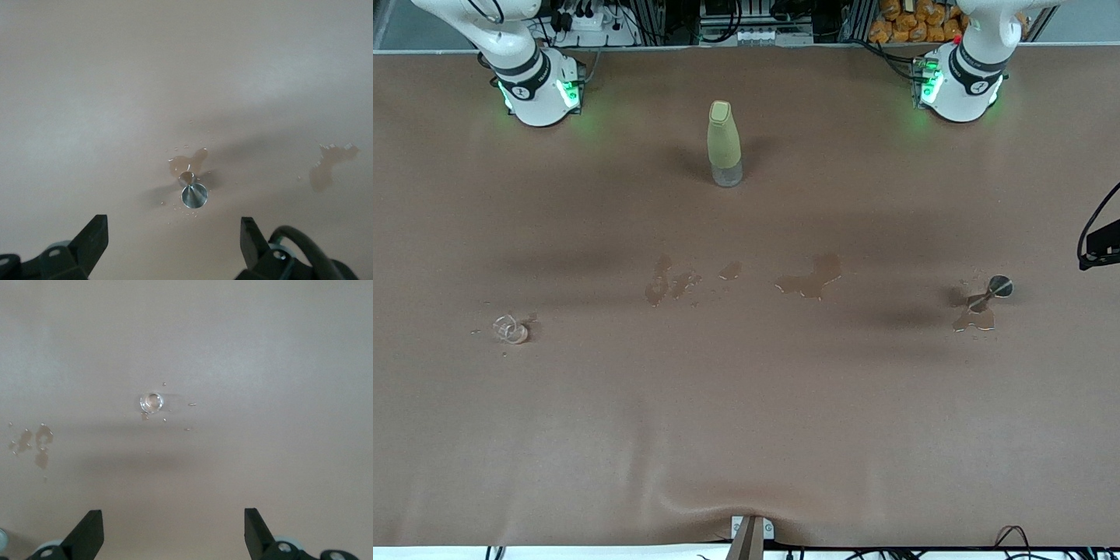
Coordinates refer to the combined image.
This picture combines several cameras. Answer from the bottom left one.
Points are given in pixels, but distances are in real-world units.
Measure point 197,369 to point 156,382, straight line. Tell me briefly.
Roughly 10.8 centimeters.
Depth reading at point 197,369? Tell me briefly.
Roughly 61.2 centimeters from the viewpoint.
From where this photo was taken, how far away is point 356,455? Tell me briefly.
Roughly 62.5 centimeters.
Would you say point 0,370 lies more than 30 centimeters from where the camera is? (yes/no)
yes
